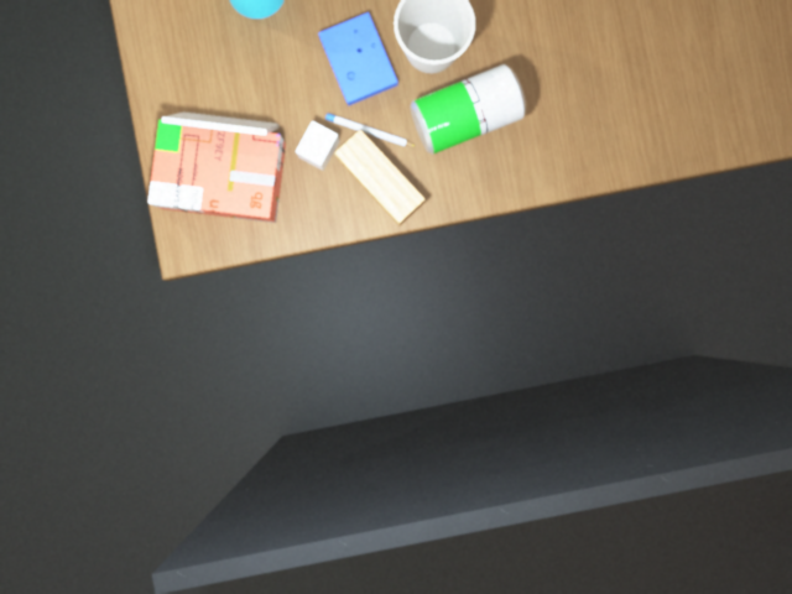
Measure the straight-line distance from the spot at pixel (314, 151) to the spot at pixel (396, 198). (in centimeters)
11 cm
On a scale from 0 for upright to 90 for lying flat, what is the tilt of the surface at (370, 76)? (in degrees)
90°
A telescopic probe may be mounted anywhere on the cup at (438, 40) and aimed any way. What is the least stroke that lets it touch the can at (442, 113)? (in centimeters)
2 cm
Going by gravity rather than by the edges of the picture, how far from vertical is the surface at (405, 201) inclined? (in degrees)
90°
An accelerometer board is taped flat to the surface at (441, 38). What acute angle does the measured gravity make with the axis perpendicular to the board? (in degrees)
0°
